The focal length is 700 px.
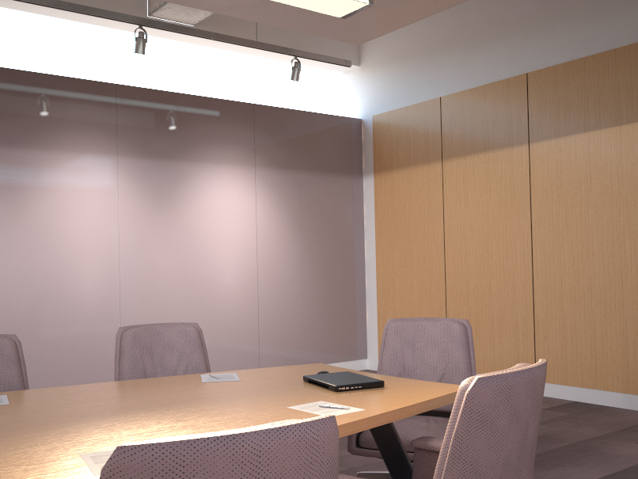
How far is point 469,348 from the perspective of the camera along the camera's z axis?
3734 millimetres

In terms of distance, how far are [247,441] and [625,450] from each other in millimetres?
4107

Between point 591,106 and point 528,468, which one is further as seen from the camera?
point 591,106

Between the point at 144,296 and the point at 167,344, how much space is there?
303 cm

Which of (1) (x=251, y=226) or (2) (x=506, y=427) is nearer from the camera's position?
(2) (x=506, y=427)

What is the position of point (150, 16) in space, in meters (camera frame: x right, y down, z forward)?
(-1.66, -2.19, 6.92)

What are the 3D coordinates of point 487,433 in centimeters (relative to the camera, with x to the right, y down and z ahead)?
(45, 52, 188)

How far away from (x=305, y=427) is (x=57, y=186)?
553 centimetres

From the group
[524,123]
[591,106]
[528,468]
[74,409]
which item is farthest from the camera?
[524,123]

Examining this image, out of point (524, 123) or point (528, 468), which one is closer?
point (528, 468)

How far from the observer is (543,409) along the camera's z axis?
19.5ft

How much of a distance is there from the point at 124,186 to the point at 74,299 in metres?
1.17

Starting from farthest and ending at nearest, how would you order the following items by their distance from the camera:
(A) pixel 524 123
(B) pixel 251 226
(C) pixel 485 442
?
(B) pixel 251 226 → (A) pixel 524 123 → (C) pixel 485 442

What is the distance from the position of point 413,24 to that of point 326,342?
12.2 feet

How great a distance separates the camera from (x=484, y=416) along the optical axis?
1870mm

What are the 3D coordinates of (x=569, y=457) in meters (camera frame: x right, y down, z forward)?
(1.60, 1.39, 4.48)

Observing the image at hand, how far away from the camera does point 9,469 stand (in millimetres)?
1762

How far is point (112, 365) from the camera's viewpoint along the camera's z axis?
6519 mm

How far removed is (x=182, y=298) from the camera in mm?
6995

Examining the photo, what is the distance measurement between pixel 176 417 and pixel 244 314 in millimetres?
5102

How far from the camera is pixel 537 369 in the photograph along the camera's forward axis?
2.01m

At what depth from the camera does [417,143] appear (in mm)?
7842

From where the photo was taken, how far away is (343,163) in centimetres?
838
